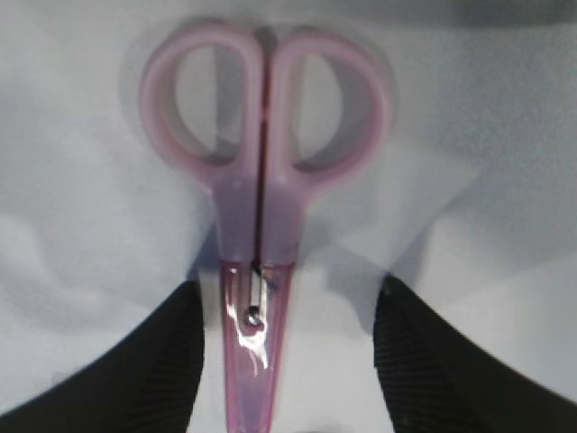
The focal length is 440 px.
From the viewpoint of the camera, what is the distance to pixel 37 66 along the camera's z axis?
0.095m

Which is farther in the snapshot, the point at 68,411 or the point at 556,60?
the point at 556,60

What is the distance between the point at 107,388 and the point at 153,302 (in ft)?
0.167

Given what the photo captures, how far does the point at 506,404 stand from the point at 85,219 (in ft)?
0.320

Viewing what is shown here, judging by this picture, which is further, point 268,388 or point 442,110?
point 268,388

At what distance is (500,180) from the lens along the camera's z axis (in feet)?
0.339

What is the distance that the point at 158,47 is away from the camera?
0.091 meters

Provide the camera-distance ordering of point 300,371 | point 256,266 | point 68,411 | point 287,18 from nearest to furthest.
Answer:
1. point 68,411
2. point 287,18
3. point 256,266
4. point 300,371

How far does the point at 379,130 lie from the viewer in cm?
9.8

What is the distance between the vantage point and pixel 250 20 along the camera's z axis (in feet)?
0.291

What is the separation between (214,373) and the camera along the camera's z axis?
13.3cm

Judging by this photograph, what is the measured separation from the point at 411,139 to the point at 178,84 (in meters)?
0.052

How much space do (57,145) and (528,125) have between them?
10.6cm

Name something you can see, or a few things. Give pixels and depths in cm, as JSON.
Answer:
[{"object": "sheath", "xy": [249, 379], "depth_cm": 12.8}]

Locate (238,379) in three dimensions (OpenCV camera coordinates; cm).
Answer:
(-1.5, 5.2, 12.7)

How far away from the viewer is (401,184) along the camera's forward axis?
0.342 ft

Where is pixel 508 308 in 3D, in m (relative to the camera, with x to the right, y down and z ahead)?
(0.059, 0.029, 0.119)

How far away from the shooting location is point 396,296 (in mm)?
104
